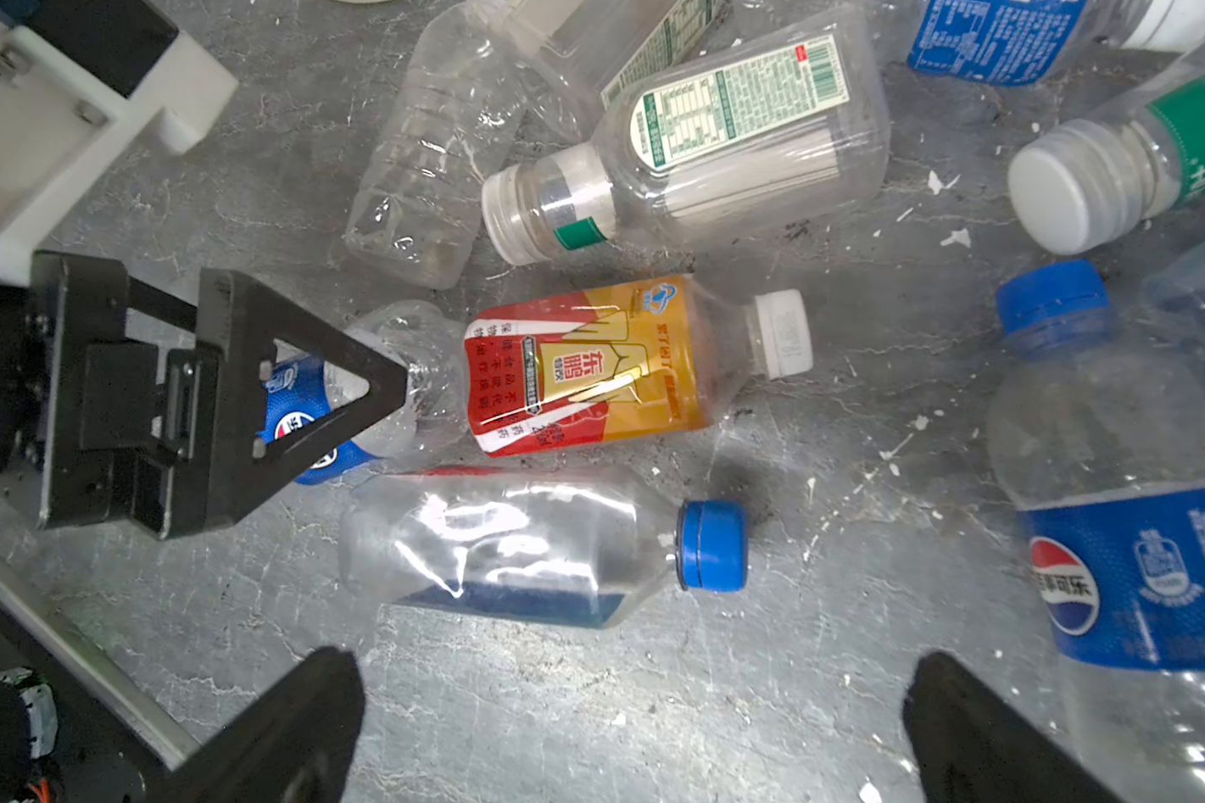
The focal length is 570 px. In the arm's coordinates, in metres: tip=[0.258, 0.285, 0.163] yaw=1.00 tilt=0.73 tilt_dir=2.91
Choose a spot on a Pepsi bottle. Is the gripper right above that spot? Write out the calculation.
Pepsi bottle: at (1159, 573)
Going straight down, the gripper lands at: (719, 573)
Error right in the image ≈ 0.121 m
Error up in the image ≈ 0.006 m
Image right, in the arm's axes = (cos(yaw), sin(yaw)) = (cos(1.00), sin(1.00)) = (0.540, 0.841)
Image up, in the arm's axes = (-sin(yaw), cos(yaw)) = (-0.841, 0.540)
Move = error right * image right + error up * image up = 0.121 * (0.540, 0.841) + 0.006 * (-0.841, 0.540) = (0.060, 0.105) m
Goal = tip + move = (0.258, 0.285) + (0.060, 0.105) = (0.318, 0.390) m
Distance to move = sqrt(0.060^2 + 0.105^2) = 0.121 m
Lined up (within 0.02 m)? 0.121 >= 0.02, so no
